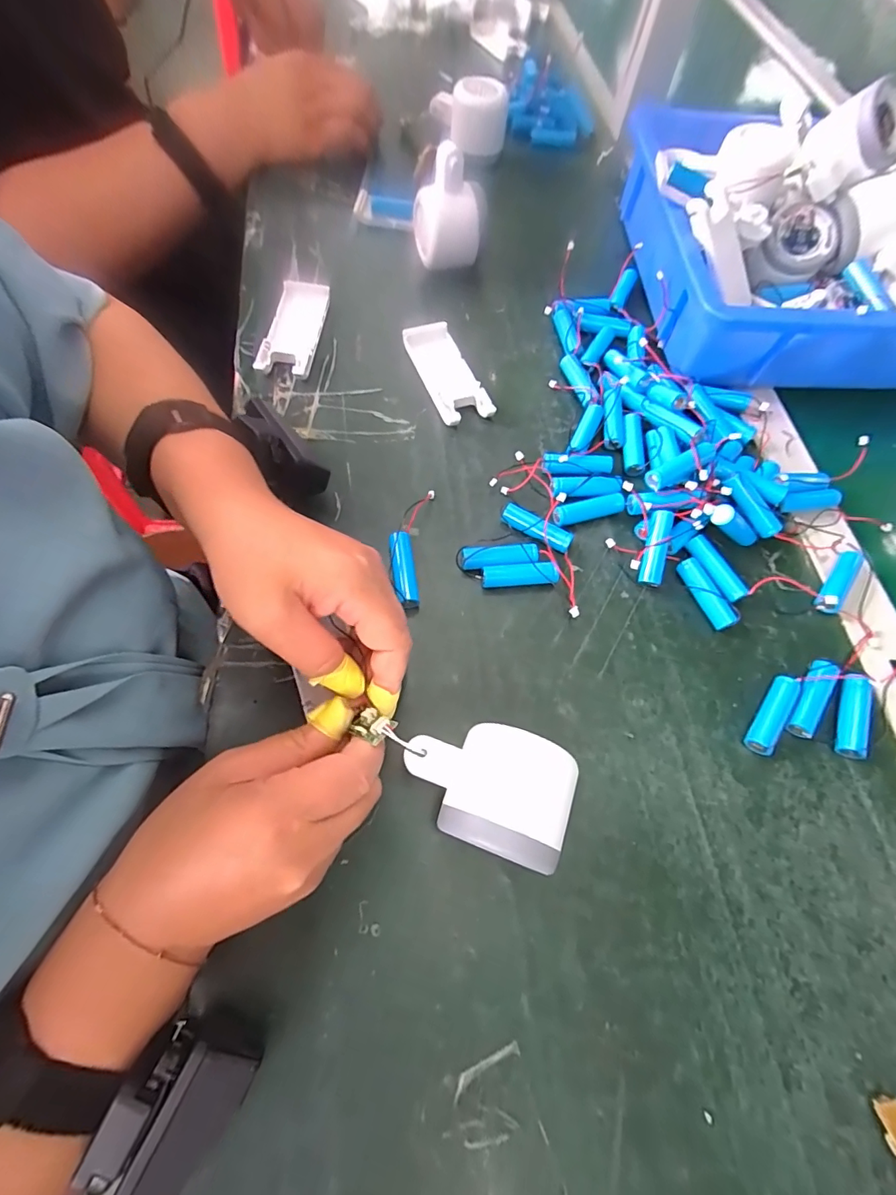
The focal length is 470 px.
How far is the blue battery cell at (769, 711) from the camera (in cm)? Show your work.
Endpoints: (793, 677), (754, 752)
Actual size ≈ 5.1 cm
Size in pixels = sqrt((793 - 754)^2 + (752 - 677)^2) = 85 px
Distance = focal length * actual size / size in pixels = 470 * 5.1 / 85 = 28.2 cm
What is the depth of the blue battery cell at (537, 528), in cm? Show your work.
Endpoints: (502, 510), (570, 545)
Actual size ≈ 5.3 cm
Size in pixels = sqrt((570 - 502)^2 + (545 - 510)^2) = 76 px
Distance = focal length * actual size / size in pixels = 470 * 5.3 / 76 = 32.8 cm
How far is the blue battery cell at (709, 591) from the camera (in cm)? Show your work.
Endpoints: (682, 559), (730, 627)
Actual size ≈ 5.5 cm
Size in pixels = sqrt((730 - 682)^2 + (627 - 559)^2) = 83 px
Distance = focal length * actual size / size in pixels = 470 * 5.5 / 83 = 31.1 cm
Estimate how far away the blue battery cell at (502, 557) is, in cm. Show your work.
Endpoints: (457, 560), (539, 553)
Actual size ≈ 5.5 cm
Size in pixels = sqrt((539 - 457)^2 + (560 - 553)^2) = 82 px
Distance = focal length * actual size / size in pixels = 470 * 5.5 / 82 = 31.5 cm
